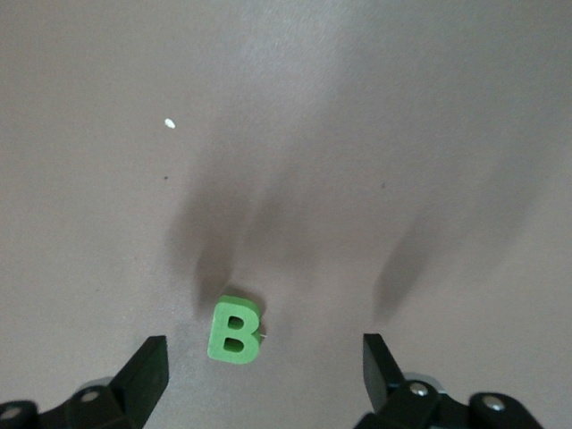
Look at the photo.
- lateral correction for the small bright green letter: left
